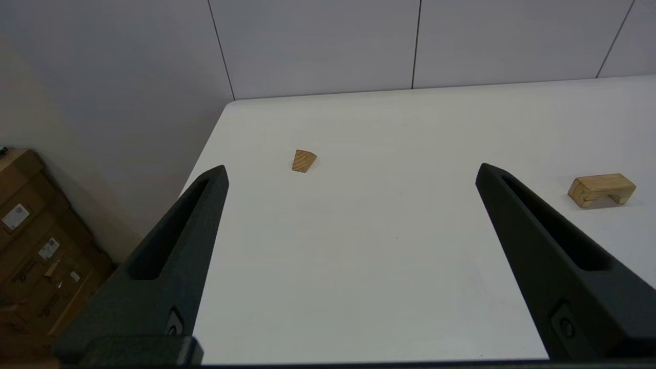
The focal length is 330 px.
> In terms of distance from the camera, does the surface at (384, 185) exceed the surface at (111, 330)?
yep
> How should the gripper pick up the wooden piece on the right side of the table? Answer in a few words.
Grip its two opposite long sides.
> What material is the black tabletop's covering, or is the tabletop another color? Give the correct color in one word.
White
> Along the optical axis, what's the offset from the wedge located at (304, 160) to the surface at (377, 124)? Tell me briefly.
9.7 cm more distance.
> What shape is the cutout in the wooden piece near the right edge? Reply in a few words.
A rounded arch.
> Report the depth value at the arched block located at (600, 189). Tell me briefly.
The arched block located at (600, 189) sits about 41.1 cm away.
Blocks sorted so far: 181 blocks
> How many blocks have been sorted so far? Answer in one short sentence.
So far, 181 blocks have been sorted.
